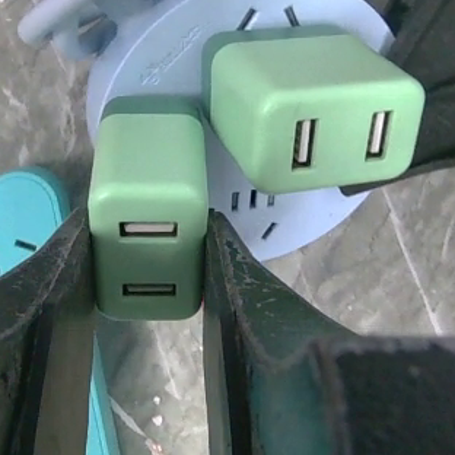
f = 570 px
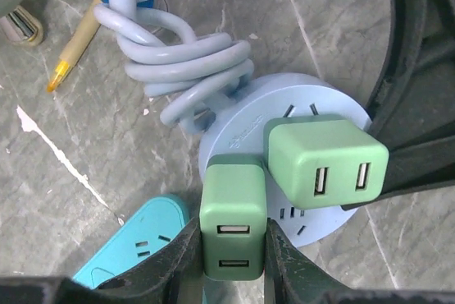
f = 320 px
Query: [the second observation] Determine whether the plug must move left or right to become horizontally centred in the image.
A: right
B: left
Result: B
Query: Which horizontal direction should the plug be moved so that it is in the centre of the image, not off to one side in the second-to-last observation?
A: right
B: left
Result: B
